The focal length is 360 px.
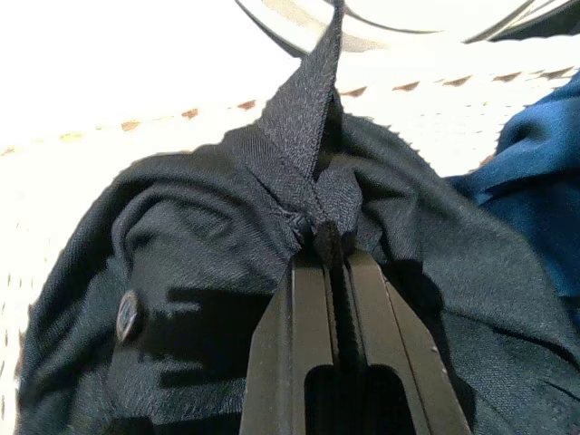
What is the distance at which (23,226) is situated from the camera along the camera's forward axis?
16.0 centimetres

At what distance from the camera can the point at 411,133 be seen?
0.550ft

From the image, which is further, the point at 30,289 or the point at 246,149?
the point at 30,289

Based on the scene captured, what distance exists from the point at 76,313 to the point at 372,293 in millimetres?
97

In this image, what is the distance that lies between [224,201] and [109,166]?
0.260 ft

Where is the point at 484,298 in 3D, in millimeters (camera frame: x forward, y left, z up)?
(105, -58, -23)

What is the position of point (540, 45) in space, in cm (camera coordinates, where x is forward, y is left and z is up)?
(14.8, -10.7, 7.5)

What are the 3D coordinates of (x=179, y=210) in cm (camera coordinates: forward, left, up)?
(10.7, 3.3, 0.4)

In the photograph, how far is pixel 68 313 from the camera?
0.116m

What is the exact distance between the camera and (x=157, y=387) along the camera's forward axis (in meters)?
0.096

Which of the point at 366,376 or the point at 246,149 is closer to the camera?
the point at 366,376

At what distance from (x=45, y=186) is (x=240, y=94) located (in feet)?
0.310

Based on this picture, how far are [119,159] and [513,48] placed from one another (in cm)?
17.5

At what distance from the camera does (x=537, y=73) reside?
0.152 metres

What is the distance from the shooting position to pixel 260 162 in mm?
109

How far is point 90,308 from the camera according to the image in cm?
11.7

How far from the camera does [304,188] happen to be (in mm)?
103

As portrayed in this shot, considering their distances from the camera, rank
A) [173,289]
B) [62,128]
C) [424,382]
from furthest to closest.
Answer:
[62,128]
[173,289]
[424,382]

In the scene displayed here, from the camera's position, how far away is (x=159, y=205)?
0.110 metres

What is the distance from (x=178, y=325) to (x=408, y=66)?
0.132 meters

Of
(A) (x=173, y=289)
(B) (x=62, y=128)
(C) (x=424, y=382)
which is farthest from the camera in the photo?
(B) (x=62, y=128)

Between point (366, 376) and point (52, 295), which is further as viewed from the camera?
point (52, 295)
